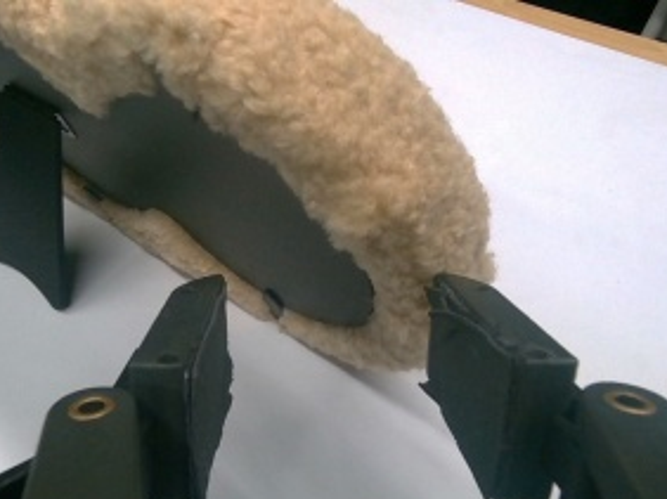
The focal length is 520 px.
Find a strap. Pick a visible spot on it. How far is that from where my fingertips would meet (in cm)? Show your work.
Where the fingertips would meet: pixel (326, 313), depth ≈ 11.2 cm
Strap: pixel (27, 197), depth ≈ 20.0 cm
Forward = object depth - fingertip depth = 20.0 - 11.2 = 8.8 cm
Right of the fingertips ≈ -11.0 cm
Down from the fingertips ≈ -4.0 cm
Distance = sqrt(forward^2 + right^2 + down^2) = sqrt(8.8^2 + (-11.0)^2 + (-4.0)^2) = 14.6 cm
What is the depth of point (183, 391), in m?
0.072
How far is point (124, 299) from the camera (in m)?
0.205
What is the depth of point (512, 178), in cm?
26.2
